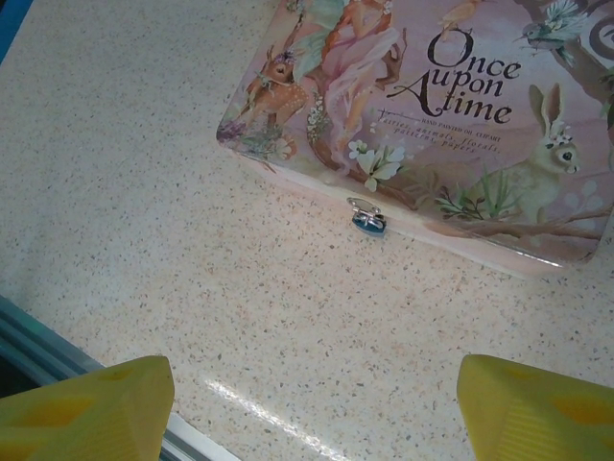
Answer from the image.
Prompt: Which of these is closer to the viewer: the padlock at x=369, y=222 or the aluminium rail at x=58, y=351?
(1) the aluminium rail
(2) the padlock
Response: (2)

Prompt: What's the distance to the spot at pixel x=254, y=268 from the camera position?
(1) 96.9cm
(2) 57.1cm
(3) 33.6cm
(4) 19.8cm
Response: (3)

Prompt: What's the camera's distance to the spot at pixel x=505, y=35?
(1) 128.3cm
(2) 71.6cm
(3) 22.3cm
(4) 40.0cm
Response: (3)

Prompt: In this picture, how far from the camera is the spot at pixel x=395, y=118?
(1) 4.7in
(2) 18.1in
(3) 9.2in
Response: (3)

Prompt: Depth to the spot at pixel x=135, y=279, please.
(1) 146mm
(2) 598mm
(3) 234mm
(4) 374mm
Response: (4)

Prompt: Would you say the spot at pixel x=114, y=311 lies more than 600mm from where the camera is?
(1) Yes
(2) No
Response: (2)

